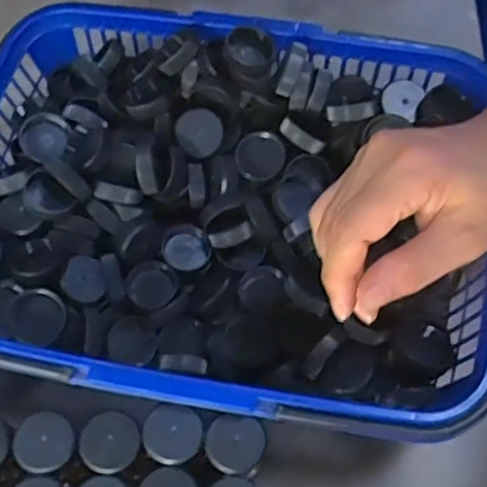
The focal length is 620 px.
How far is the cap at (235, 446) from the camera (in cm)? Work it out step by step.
Edges: (204, 445), (266, 445)
Real size ≈ 3.4 cm
Size in the image = 266 − 204 = 62 px
Distance from the camera = focal length × real size ÷ size in the image = 620 × 3.4 ÷ 62 = 34.0 cm
